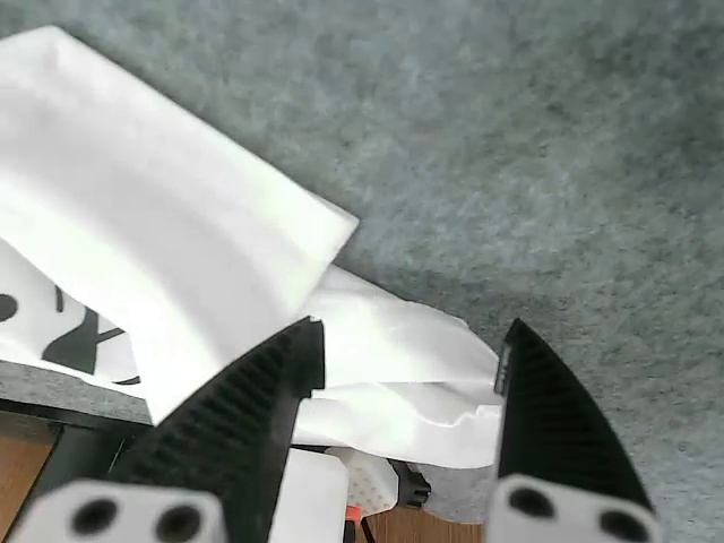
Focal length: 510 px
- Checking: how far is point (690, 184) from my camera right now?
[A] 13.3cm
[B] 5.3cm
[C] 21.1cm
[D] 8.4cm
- A
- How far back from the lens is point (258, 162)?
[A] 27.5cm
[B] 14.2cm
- B
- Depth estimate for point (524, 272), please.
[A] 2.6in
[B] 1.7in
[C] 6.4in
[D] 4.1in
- C
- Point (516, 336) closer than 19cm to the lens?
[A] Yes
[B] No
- A
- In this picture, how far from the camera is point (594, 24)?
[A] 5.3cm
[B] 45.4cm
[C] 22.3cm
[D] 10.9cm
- D
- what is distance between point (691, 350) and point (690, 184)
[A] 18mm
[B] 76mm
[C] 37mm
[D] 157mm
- B
